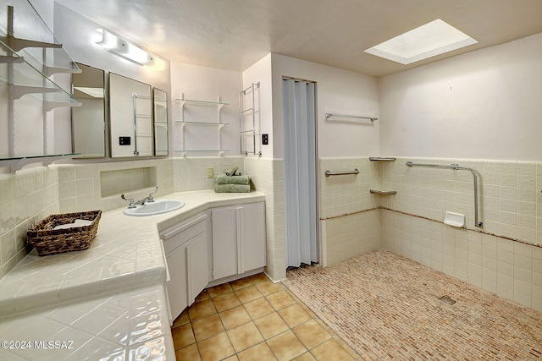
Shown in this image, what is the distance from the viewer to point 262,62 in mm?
2453

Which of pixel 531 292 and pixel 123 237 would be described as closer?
pixel 123 237

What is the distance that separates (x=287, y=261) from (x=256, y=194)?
2.79ft

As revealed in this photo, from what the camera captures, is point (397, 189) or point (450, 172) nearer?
point (450, 172)

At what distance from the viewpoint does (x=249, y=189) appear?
8.57ft

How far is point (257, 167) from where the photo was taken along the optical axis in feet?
8.66

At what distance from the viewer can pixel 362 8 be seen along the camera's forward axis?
1.63m

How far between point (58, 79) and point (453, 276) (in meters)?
3.77

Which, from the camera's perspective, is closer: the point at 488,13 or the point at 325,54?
the point at 488,13

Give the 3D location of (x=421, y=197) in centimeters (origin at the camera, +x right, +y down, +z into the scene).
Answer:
(170, 19, 275)

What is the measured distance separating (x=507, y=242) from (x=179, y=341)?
110 inches

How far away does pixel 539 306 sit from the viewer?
6.42 feet

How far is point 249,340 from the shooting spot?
1.72m

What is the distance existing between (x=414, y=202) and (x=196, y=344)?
2.61m

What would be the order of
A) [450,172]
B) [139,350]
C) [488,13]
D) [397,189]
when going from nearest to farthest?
[139,350] < [488,13] < [450,172] < [397,189]

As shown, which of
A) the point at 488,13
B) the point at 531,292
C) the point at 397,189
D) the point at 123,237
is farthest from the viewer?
the point at 397,189

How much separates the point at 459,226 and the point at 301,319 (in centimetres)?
182

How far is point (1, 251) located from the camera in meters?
0.95

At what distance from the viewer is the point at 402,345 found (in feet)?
5.35

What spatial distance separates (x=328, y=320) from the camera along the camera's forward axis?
1894 mm

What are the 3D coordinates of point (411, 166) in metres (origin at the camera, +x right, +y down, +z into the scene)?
(1.63, -0.17, 2.83)

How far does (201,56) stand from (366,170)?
7.50 ft

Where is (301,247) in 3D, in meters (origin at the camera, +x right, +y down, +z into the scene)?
(0.35, 0.76, 2.76)
